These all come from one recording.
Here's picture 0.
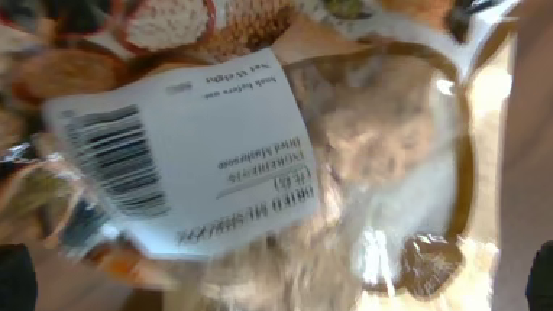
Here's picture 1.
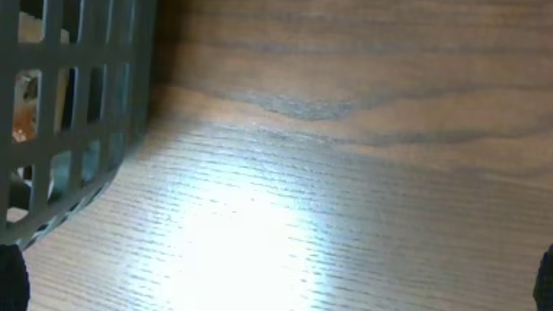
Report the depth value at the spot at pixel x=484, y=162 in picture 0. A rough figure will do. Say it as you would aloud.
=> Six inches
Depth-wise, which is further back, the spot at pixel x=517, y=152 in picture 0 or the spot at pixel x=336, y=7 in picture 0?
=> The spot at pixel x=517, y=152 in picture 0
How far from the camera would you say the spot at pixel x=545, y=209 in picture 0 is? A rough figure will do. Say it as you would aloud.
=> Seven inches
